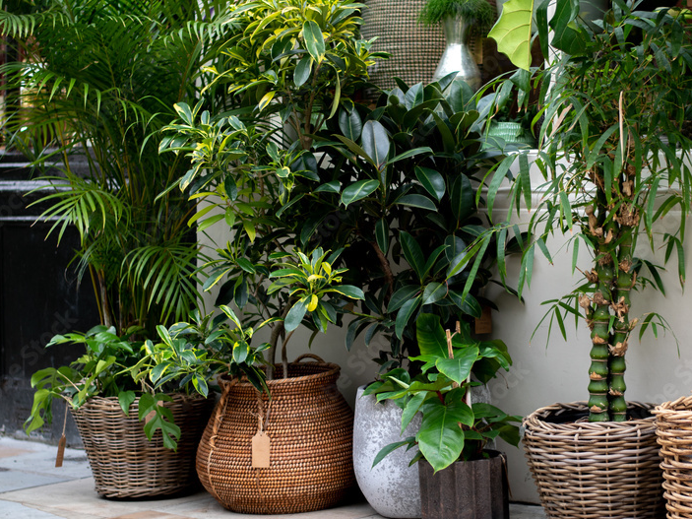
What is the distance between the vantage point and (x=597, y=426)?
2744mm

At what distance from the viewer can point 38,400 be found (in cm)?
361

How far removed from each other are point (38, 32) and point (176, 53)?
47 centimetres

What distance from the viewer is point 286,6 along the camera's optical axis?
3.24m

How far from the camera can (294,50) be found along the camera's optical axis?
3225 millimetres

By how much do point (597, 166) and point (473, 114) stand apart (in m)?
0.52

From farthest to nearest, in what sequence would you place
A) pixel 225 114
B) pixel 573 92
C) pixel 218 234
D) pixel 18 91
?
1. pixel 18 91
2. pixel 218 234
3. pixel 225 114
4. pixel 573 92

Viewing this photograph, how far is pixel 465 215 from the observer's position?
3.28 metres

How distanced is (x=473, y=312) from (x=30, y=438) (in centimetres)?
263

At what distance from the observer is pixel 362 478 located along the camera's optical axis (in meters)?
3.29

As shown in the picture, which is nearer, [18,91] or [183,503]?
[183,503]

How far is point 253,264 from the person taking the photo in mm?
3407

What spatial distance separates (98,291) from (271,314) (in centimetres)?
101

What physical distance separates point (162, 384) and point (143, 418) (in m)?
0.16

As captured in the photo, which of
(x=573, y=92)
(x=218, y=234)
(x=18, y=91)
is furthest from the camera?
(x=18, y=91)

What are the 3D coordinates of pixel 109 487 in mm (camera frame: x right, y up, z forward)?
(-832, -806, 3671)

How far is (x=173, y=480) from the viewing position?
3.71m

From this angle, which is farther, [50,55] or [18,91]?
[18,91]

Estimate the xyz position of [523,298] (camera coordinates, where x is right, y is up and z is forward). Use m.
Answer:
(0.60, -0.13, 3.42)

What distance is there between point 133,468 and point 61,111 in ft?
4.20

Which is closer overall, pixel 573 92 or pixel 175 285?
pixel 573 92

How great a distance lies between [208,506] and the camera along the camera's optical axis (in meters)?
3.59

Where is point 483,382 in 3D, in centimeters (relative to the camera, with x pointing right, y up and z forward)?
(42, -38, 311)
